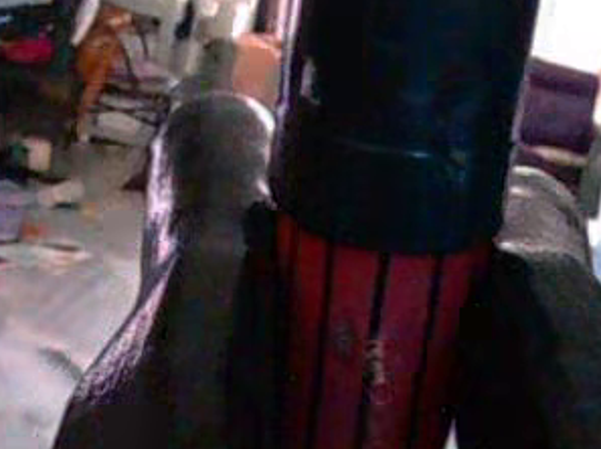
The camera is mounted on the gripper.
The camera is separated from the red broom handle at (363, 401) by 3.1 inches.
The camera is separated from the spot at pixel (486, 9) by 2.6 inches.
The camera is separated from the spot at pixel (391, 187) by 2.8 inches.
The camera is separated from the spot at pixel (385, 328) by 3.0 inches.
